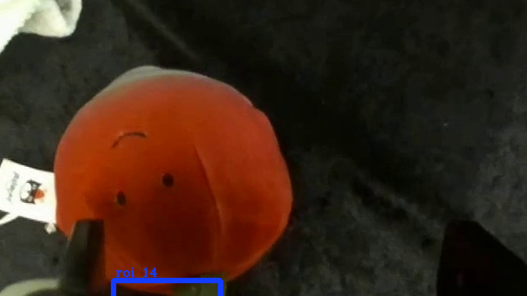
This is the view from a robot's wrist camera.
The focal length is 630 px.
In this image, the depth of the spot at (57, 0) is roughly 0.205 metres.
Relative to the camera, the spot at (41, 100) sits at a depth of 0.233 metres.
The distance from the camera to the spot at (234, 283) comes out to 0.271 metres.
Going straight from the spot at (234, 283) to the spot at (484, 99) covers 0.126 metres.
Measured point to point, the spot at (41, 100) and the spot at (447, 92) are 0.161 metres apart.
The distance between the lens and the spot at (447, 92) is 0.266 metres.
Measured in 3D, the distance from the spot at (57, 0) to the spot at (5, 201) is 0.086 metres.
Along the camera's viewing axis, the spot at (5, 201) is 0.238 metres out.
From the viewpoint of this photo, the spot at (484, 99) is 0.270 metres away.
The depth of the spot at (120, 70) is 0.237 metres.
